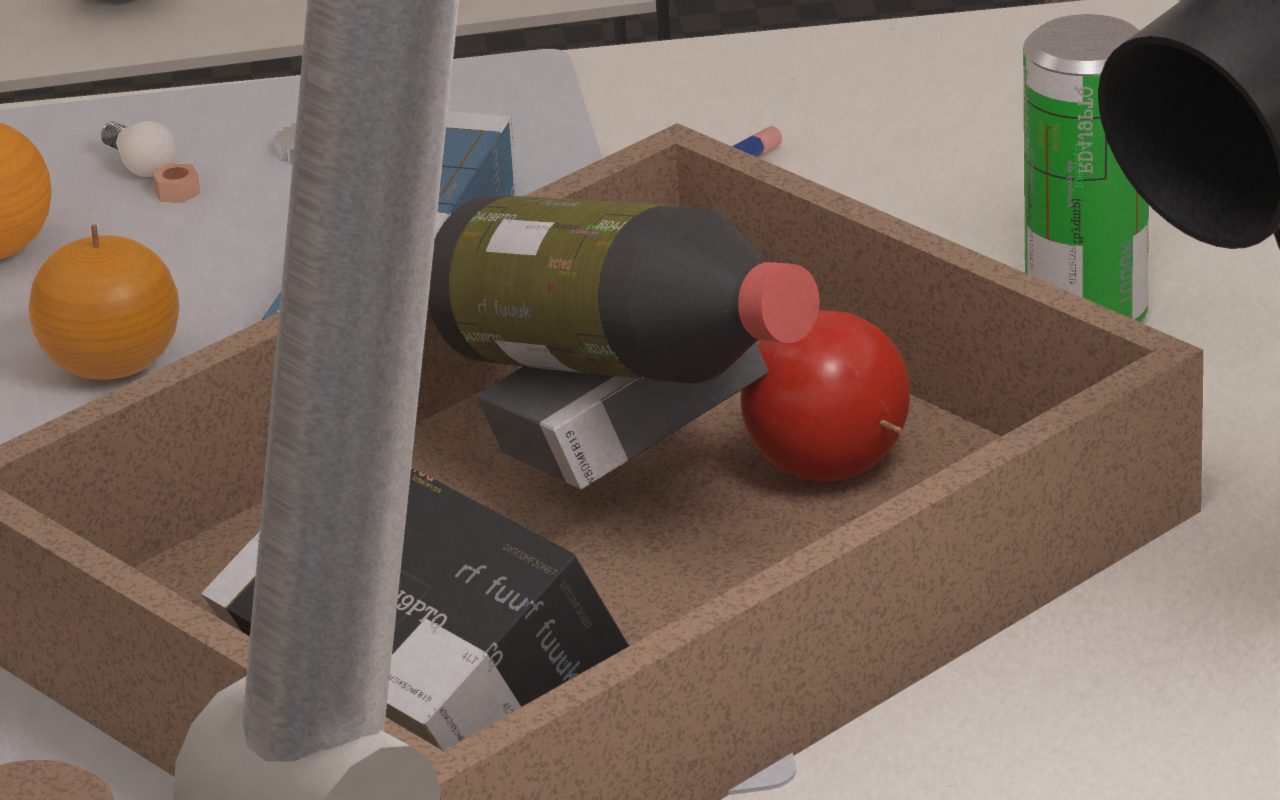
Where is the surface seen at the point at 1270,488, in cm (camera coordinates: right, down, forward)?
(25.5, 3.6, 180.7)

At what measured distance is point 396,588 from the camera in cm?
128.7

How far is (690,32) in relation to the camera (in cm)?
375.7

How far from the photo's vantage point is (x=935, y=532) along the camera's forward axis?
1.675 m

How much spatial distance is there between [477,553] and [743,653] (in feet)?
0.340

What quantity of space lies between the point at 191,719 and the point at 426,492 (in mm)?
120

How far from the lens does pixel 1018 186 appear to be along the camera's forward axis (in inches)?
80.43

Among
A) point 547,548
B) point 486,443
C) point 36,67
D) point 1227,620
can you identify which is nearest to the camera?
point 547,548

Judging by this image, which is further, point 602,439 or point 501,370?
point 501,370

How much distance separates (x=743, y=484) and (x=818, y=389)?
66 mm

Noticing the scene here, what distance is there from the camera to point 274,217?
6.724 ft

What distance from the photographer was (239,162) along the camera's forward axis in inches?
82.65

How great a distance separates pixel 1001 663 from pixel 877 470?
0.481ft

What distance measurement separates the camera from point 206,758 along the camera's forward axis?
1303 millimetres

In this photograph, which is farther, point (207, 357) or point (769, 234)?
point (769, 234)

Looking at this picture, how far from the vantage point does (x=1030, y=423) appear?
1.714 metres

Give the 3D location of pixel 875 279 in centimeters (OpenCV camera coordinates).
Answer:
(9.9, -5.0, 186.8)
